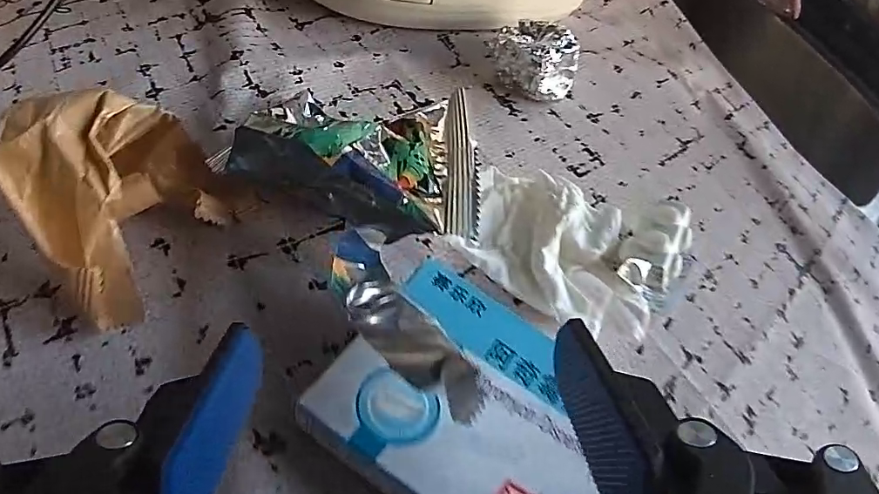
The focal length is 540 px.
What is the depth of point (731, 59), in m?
0.565
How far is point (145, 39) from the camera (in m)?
0.247
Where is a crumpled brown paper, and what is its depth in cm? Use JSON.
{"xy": [83, 185], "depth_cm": 13.6}
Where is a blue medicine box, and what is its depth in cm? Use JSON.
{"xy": [466, 472], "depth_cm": 12.4}
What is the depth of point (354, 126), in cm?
16.3
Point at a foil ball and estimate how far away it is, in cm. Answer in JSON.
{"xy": [536, 58], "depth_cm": 24.6}
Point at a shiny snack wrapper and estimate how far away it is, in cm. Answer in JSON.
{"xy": [335, 159], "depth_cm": 15.6}
